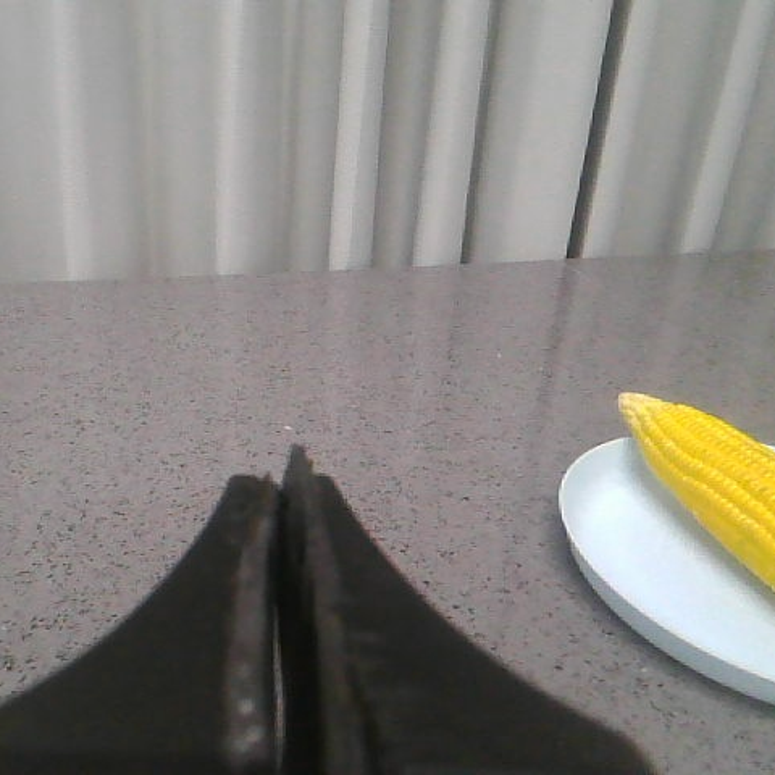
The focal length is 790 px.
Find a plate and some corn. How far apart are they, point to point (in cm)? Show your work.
Plate: pixel (636, 556), depth ≈ 37.4 cm
Corn: pixel (727, 486), depth ≈ 36.2 cm
Offset in the image plane ≈ 5.0 cm
Depth offset = 37.4 − 36.2 = 1.2 cm
Straight-line distance = √(offset in the image plane² + depth offset²) = √(5.0² + 1.2²) = 5.1 cm
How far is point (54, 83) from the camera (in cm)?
63.9
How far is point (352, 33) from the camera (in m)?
0.66
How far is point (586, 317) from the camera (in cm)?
65.2
